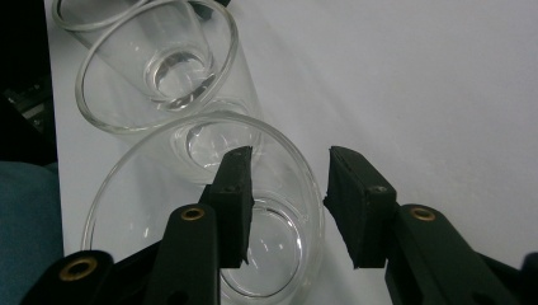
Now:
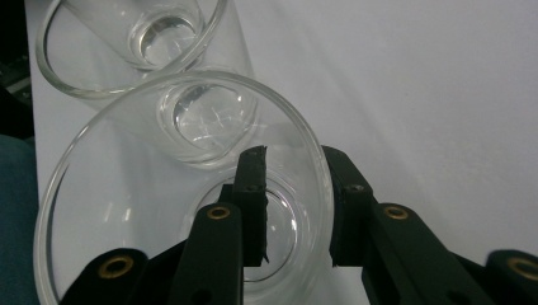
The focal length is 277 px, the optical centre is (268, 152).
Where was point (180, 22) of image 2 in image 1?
[191, 56]
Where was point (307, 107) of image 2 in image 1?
[309, 131]
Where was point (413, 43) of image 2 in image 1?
[402, 71]
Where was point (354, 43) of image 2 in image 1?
[349, 72]
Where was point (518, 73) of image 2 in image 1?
[498, 95]
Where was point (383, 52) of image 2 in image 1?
[376, 79]
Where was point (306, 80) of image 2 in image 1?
[307, 107]
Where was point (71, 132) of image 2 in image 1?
[91, 159]
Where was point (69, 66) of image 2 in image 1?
[88, 98]
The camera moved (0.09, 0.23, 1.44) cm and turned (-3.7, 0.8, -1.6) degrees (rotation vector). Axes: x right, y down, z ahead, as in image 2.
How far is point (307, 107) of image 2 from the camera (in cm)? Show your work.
Same point in image 1: (309, 131)
Lens distortion: small
With the camera's turn undone = (309, 131) rotated by (3.7, -0.8, 1.6) degrees = (306, 114)
Parallax in y = 114 - 107 = 7 px, too small to triangulate
Estimated depth: about 16.3 cm
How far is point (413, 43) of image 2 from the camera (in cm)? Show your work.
Same point in image 1: (402, 71)
Lens distortion: small
With the camera's turn undone = (402, 71) rotated by (3.7, -0.8, 1.6) degrees = (402, 56)
Parallax in y = 56 - 43 = 13 px
Pixels from centre = 56 - 152 = -96 px
Depth = (focal length * move down - pixels from centre * move ahead) / parallax = (277 * 0.23 - (-96) * 1.44) / 13 = (63.71 - (-138.24)) / 13 = 201.95 / 13 = 15.5 cm
